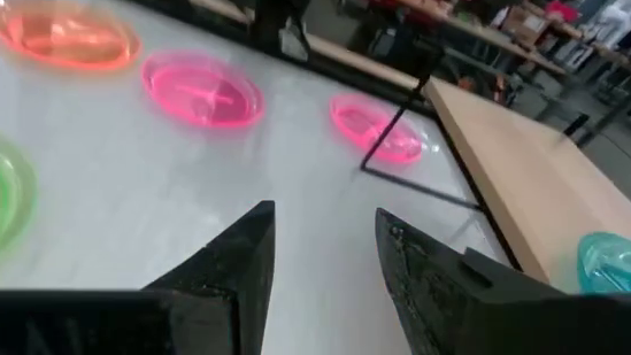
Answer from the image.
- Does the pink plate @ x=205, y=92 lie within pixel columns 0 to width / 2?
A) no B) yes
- B
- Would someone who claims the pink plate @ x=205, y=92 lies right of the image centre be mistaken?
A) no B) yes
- B
